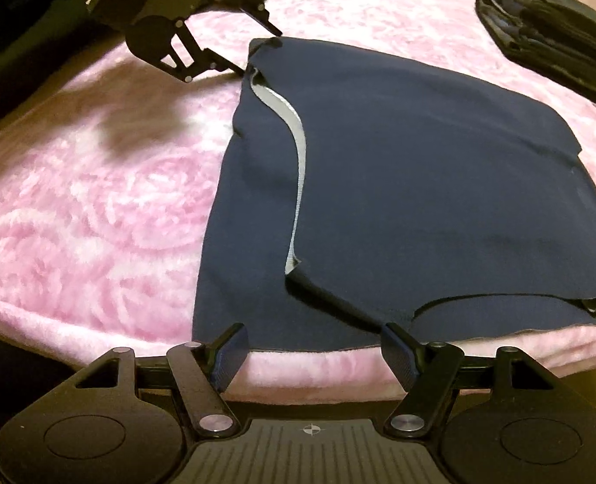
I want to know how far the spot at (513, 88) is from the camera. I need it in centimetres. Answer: 40
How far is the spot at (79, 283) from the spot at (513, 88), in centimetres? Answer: 60
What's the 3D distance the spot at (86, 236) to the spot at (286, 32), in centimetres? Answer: 35
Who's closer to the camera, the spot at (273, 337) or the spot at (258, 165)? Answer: spot at (273, 337)
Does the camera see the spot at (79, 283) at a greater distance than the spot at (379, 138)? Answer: no
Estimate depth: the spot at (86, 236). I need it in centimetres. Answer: 20
